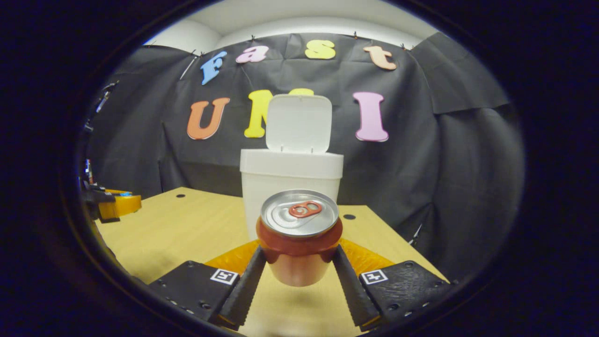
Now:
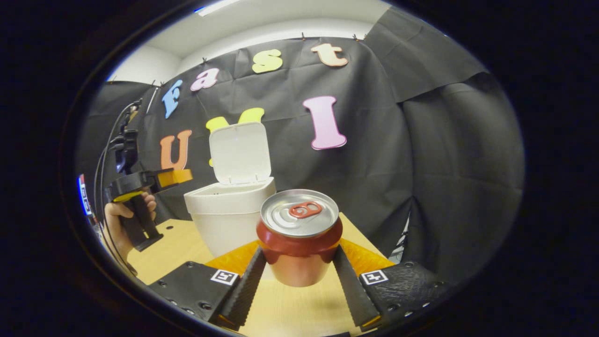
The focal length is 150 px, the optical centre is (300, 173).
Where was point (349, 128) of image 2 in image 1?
[391, 127]
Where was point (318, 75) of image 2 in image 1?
[368, 72]
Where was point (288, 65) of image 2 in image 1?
[340, 57]
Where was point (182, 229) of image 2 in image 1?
[196, 199]
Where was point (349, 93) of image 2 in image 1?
[394, 96]
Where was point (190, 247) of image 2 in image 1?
[207, 219]
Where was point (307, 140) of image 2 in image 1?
[352, 129]
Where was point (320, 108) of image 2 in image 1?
[369, 103]
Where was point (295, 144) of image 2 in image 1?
[340, 130]
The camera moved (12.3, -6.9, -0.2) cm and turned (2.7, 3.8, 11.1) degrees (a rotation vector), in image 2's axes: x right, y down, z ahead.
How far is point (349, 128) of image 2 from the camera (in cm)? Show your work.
In image 1: (391, 127)
Lens distortion: too large to triangulate
Depth ≈ 66.6 cm
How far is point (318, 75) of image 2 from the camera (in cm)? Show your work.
In image 1: (368, 72)
Lens distortion: too large to triangulate
Depth ≈ 66.0 cm
